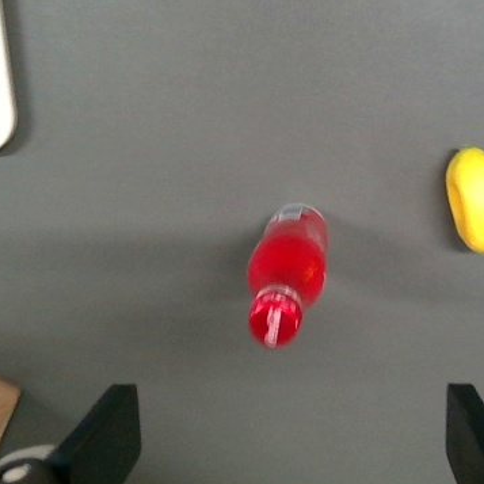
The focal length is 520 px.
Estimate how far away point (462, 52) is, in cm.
41.9
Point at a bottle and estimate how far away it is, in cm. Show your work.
Pixel: (288, 262)
Edges: (248, 273), (325, 278)
Size in pixels = sqrt((325 - 248)^2 + (278 - 273)^2) = 77 px
Physical size ≈ 4.9 cm
Distance = focal length * physical size / size in pixels = 520 * 4.9 / 77 = 33.1 cm
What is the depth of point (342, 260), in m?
0.455
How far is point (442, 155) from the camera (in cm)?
43.6
